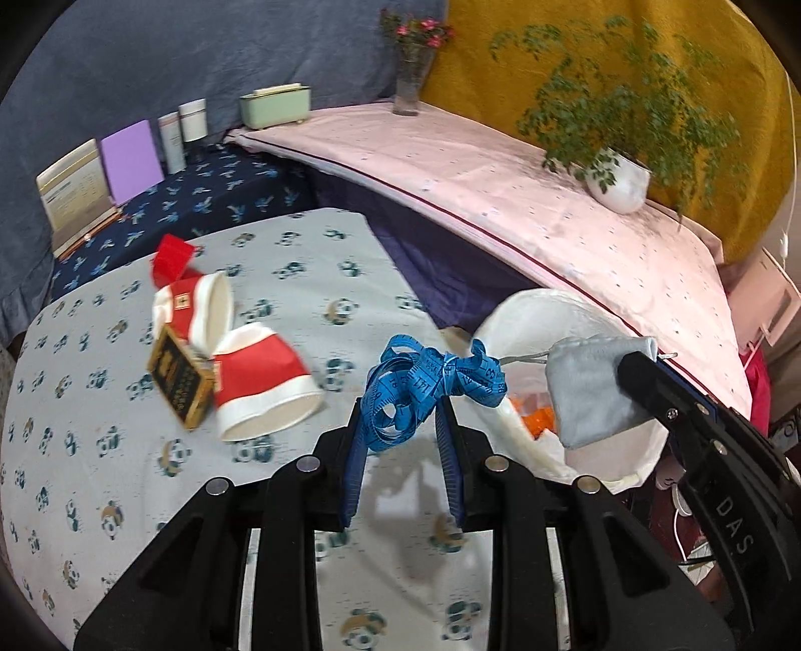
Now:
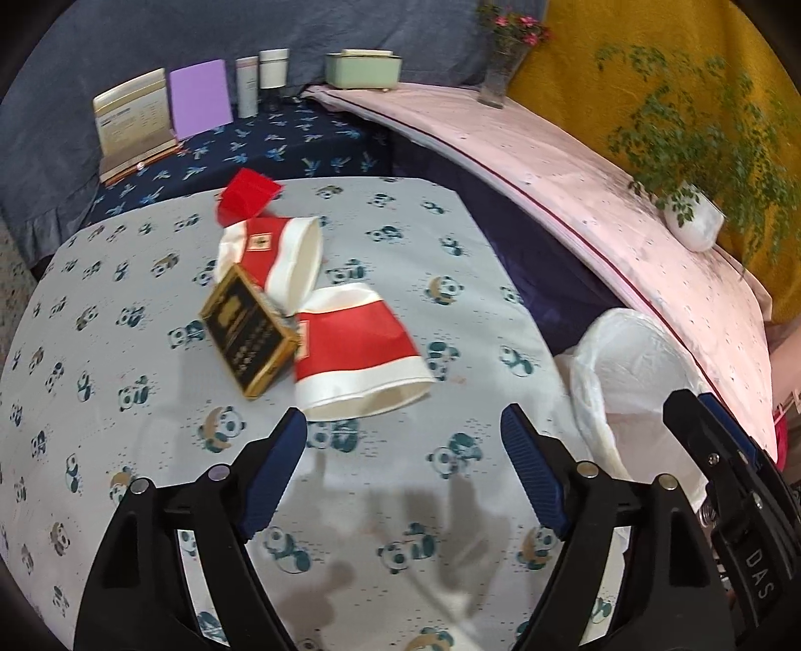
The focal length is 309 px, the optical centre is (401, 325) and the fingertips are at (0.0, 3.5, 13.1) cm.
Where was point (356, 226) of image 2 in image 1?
[265, 268]
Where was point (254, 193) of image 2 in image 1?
[176, 256]
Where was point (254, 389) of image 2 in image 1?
[191, 422]
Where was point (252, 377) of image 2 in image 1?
[187, 413]
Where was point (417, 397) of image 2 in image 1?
[313, 409]
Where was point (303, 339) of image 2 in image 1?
[217, 376]
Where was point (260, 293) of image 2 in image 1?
[184, 345]
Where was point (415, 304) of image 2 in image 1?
[315, 329]
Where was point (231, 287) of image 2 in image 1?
[164, 343]
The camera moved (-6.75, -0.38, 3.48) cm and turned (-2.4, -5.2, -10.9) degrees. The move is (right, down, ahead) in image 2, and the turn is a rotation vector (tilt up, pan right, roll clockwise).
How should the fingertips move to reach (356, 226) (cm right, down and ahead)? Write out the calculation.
Same point in image 1: (265, 268)
Lens distortion: too large to triangulate
Depth ≈ 31.7 cm
Right of the camera ≈ -4.9 cm
Down from the camera ≈ -10.7 cm
Offset = (right, down, depth) - fingertips = (-4.9, -10.7, 31.7) - (0.0, 3.5, 13.1) = (-4.9, -14.2, 18.6) cm
Is that point where the fingertips would close? no
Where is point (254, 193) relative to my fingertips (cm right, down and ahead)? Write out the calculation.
Same point in image 1: (176, 256)
Lens distortion: too large to triangulate
Depth ≈ 26.5 cm
Right of the camera ≈ -14.9 cm
Down from the camera ≈ -13.3 cm
Offset = (right, down, depth) - fingertips = (-14.9, -13.3, 26.5) - (0.0, 3.5, 13.1) = (-14.9, -16.8, 13.4) cm
Is that point where the fingertips would close? no
